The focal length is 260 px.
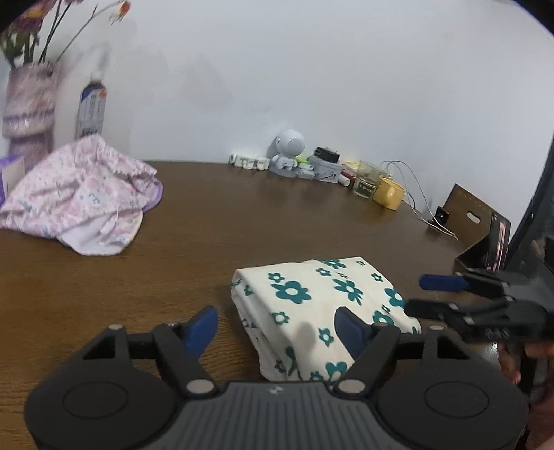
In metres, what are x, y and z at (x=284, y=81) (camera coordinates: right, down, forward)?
(0.018, -0.471, 0.604)

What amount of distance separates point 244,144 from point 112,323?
606mm

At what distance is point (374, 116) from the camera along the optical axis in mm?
822

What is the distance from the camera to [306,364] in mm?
165

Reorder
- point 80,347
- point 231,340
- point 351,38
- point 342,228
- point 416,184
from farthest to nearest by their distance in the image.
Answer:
1. point 416,184
2. point 351,38
3. point 342,228
4. point 231,340
5. point 80,347

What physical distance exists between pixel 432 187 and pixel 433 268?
3.523ft

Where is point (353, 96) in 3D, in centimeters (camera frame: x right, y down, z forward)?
(25.4, -52.4, 73.0)

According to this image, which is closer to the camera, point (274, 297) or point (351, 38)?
point (274, 297)

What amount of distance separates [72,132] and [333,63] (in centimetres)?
74.3

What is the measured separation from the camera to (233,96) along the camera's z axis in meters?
0.571

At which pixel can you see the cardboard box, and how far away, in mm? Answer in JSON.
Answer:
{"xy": [474, 222], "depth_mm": 1058}

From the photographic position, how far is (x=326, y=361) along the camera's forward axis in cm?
16.6

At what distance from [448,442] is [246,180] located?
0.601 metres

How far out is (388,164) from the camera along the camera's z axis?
3.316ft

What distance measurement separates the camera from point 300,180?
0.718m

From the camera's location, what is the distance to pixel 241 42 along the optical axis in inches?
19.01

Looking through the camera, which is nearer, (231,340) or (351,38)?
(231,340)

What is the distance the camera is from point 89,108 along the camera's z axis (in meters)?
0.356
